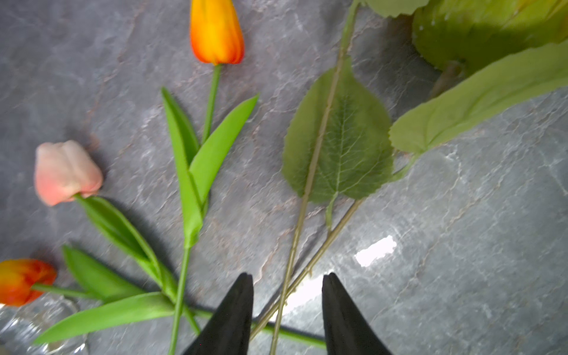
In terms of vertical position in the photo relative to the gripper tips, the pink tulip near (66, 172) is further up.
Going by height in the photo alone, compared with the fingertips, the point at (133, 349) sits lower.
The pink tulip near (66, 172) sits 18 cm from the gripper's fingertips.
